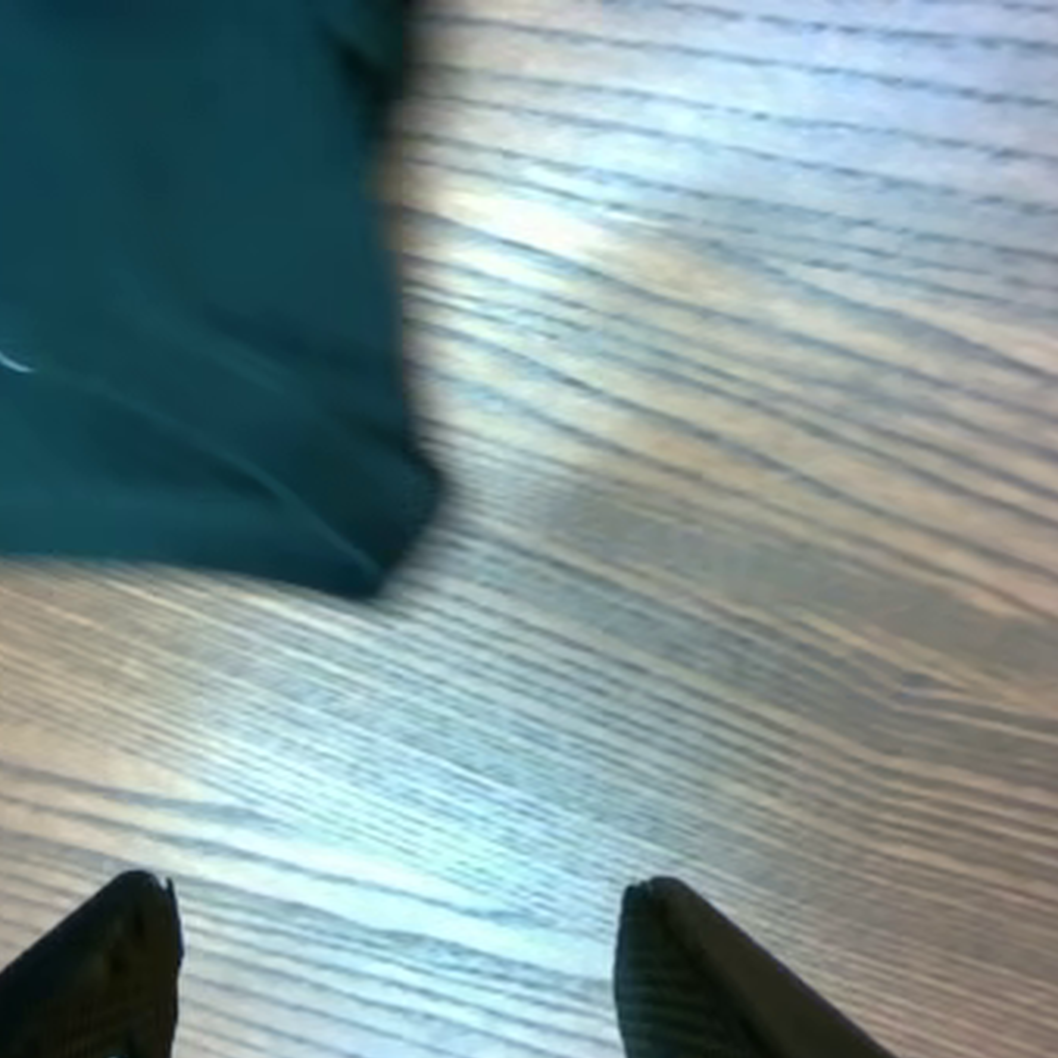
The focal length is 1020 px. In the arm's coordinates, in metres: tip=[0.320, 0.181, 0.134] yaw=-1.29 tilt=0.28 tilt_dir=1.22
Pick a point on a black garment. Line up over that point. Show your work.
Black garment: at (32, 213)
Where the gripper would land: (540, 551)
Gap right in the picture ≈ -0.120 m
Gap up in the picture ≈ 0.074 m
Picture right, in the arm's axes = (cos(yaw), sin(yaw)) = (cos(-1.29), sin(-1.29)) = (0.277, -0.961)
Picture up, in the arm's axes = (-sin(yaw), cos(yaw)) = (0.961, 0.277)
Move = gap right · picture right + gap up · picture up = -0.120 · (0.277, -0.961) + 0.074 · (0.961, 0.277) = (0.038, 0.136) m
Goal = tip + move = (0.320, 0.181) + (0.038, 0.136) = (0.358, 0.317) m
Length of the move = √(0.038² + 0.136²) = 0.141 m
Lined up to begin with (within 0.02 m)? 0.141 ≥ 0.02, so no
